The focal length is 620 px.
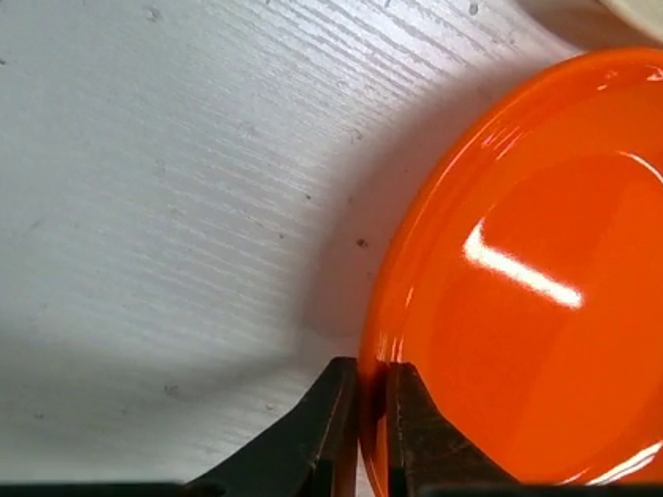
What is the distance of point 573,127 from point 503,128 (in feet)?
0.07

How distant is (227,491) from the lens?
2.84 inches

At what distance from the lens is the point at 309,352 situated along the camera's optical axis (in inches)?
6.01

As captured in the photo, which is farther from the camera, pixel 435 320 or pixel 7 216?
pixel 435 320

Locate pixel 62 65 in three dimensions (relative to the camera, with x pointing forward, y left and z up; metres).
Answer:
(0.125, 0.050, 0.034)

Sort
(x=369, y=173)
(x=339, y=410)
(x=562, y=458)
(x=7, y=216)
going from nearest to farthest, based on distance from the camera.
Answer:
(x=339, y=410) → (x=7, y=216) → (x=369, y=173) → (x=562, y=458)

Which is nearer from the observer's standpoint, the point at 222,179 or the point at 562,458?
the point at 222,179

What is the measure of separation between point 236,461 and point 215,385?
0.06 metres

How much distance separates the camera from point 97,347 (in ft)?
0.45

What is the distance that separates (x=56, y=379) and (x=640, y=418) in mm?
168

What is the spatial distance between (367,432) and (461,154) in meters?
0.07

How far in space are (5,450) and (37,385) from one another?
16 mm

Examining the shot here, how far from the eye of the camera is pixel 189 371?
0.14 metres

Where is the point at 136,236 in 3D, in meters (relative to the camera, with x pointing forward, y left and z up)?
(0.135, 0.040, 0.002)

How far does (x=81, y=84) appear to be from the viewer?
0.13 meters

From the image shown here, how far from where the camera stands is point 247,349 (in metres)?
0.15

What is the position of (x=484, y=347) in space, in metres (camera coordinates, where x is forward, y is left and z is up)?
(0.163, -0.042, -0.027)

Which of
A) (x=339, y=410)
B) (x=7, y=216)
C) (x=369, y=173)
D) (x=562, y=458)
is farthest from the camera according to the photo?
(x=562, y=458)

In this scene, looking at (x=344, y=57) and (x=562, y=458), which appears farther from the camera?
(x=562, y=458)

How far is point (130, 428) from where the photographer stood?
0.14 meters

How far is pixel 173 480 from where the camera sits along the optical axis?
0.15 m

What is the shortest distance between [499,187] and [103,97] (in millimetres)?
91

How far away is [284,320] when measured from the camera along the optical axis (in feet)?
0.49
